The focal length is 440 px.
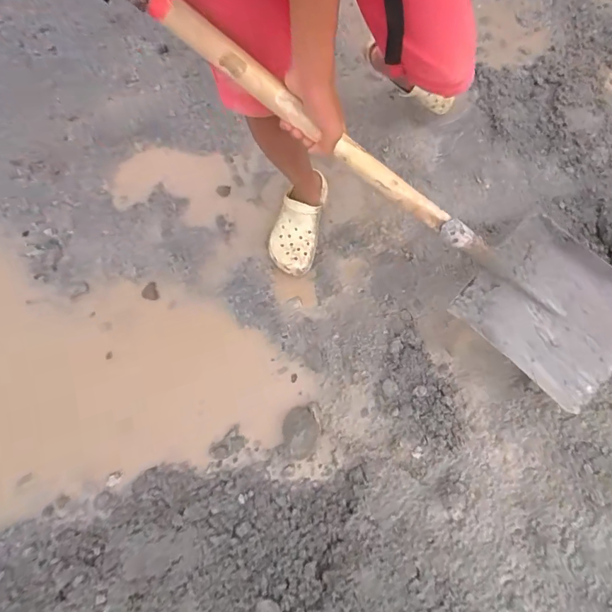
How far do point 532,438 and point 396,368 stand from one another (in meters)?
0.28

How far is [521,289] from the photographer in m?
0.71

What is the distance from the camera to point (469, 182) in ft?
3.38

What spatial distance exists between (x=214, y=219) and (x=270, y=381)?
40.5 centimetres

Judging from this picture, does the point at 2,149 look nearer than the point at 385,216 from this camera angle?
No

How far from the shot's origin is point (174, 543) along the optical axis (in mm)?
894

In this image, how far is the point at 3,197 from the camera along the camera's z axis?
112.5cm

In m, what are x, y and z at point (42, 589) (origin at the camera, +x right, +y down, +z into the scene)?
(-0.417, 0.450, 0.904)

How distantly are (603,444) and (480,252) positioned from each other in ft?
1.42

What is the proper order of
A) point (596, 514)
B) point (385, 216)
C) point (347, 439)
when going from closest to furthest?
point (596, 514) → point (347, 439) → point (385, 216)

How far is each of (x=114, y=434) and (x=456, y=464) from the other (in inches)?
26.58

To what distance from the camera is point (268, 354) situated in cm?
100.3

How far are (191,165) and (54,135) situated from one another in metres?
0.35

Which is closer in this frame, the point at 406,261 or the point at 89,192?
the point at 406,261

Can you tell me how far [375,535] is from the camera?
2.704 ft

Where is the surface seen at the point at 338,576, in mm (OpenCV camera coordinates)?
(65, 422, 787)

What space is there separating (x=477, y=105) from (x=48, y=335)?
117.2 centimetres

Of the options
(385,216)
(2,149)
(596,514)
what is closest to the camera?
(596,514)

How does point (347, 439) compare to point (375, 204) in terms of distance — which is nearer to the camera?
point (347, 439)

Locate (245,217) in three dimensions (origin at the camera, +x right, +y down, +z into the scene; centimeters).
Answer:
(-13.7, -22.4, 107.7)

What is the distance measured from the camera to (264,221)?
106.9 centimetres

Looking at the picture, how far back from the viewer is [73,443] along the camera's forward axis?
102.2 centimetres

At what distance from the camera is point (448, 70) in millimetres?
505
